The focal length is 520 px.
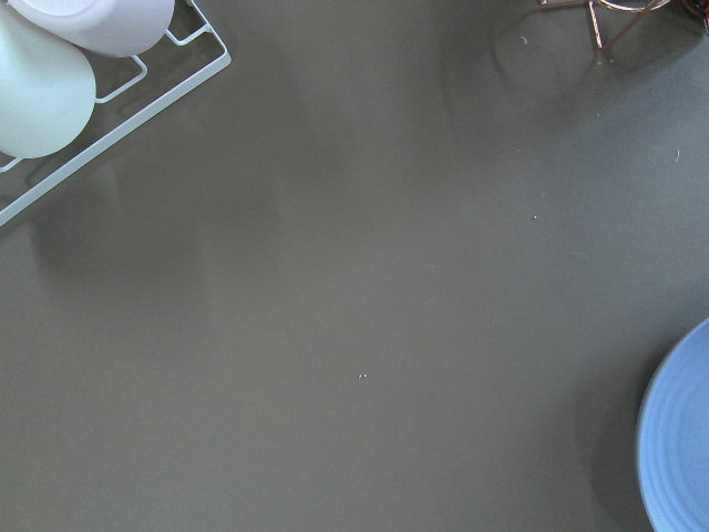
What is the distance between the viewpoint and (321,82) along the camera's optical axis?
0.390m

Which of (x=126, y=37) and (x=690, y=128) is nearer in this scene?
(x=126, y=37)

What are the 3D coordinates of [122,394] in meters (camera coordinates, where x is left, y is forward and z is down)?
(0.168, 0.372, 0.090)

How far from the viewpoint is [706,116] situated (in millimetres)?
395

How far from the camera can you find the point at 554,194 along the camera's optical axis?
388 millimetres

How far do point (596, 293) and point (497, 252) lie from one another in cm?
8.0

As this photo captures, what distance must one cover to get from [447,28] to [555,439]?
319mm

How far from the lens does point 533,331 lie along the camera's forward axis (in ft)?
1.252

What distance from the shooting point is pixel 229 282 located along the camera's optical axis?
1.243ft

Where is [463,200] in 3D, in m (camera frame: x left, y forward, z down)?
(-0.081, 0.387, -0.052)

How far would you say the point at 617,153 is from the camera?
0.391 metres

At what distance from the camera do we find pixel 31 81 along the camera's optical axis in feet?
0.850

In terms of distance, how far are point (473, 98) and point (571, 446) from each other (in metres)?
0.269

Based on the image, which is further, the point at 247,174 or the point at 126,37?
the point at 247,174

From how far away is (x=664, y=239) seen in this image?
388 millimetres

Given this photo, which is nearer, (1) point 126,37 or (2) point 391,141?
(1) point 126,37

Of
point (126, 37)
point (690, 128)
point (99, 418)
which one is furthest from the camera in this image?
point (690, 128)

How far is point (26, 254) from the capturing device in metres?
0.377

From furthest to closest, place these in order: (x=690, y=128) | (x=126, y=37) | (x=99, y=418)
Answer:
(x=690, y=128), (x=99, y=418), (x=126, y=37)

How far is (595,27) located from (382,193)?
0.688 feet

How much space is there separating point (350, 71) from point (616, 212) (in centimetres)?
22.7

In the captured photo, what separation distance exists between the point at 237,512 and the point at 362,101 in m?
0.315

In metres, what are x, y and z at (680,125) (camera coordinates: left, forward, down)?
(-0.250, 0.394, -0.110)
